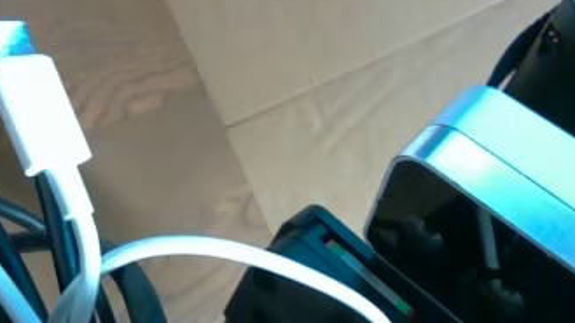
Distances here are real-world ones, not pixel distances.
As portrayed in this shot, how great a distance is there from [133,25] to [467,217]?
0.774m

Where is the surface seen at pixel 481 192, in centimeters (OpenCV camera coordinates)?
(3.3, 0.6, 10.2)

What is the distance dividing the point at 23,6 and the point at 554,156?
23.73 inches

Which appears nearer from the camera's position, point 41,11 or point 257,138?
point 41,11

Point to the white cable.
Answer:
[32, 103]

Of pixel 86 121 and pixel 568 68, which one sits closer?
pixel 568 68

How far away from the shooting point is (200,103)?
0.927m

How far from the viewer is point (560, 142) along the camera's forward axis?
0.106m

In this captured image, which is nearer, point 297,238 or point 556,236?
point 556,236

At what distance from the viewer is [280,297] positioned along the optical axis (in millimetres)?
156

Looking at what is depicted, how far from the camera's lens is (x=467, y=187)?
4.04 inches

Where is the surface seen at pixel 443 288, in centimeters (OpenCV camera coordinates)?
(3.6, 3.0, 13.4)

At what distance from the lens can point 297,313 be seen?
0.154 metres

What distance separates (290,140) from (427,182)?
853 mm

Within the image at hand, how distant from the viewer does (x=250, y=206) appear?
966 mm

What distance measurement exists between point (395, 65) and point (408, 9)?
0.264ft

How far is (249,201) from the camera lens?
96.4cm

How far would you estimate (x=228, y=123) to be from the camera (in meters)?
0.974
